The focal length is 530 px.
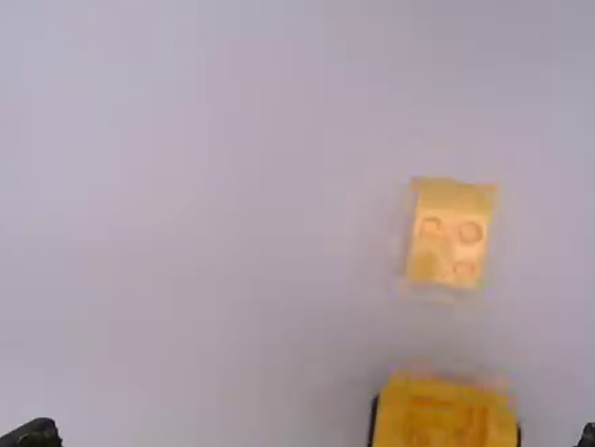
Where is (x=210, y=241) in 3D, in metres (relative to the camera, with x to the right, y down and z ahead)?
(-0.042, 0.009, 0.256)

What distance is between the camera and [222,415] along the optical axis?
0.811 ft

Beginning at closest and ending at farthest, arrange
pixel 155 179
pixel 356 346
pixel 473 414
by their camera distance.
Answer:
1. pixel 473 414
2. pixel 356 346
3. pixel 155 179

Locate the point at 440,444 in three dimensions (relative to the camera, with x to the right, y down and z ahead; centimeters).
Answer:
(5.9, 9.1, 20.8)

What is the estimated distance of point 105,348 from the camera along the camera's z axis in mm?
262

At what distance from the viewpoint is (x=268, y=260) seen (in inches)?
9.85

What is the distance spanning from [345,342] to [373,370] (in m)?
0.018

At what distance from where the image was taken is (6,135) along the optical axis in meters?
0.283

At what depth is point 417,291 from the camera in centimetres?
23.6

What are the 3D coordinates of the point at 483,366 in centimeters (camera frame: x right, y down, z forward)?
(8.3, 6.4, 22.8)

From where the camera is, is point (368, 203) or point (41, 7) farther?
point (41, 7)

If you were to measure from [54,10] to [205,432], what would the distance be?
0.230 m

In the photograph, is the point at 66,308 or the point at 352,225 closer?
the point at 352,225

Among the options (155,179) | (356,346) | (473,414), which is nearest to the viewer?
(473,414)

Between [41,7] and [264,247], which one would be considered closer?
[264,247]

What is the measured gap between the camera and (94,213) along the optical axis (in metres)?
0.269

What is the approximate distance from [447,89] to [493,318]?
106mm

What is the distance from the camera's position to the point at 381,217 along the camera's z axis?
242mm

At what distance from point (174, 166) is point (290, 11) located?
3.67 inches

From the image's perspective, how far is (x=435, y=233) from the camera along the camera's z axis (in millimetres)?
216

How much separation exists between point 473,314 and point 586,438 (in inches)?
5.73

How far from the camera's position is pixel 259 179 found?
0.835 feet

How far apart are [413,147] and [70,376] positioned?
0.667 feet
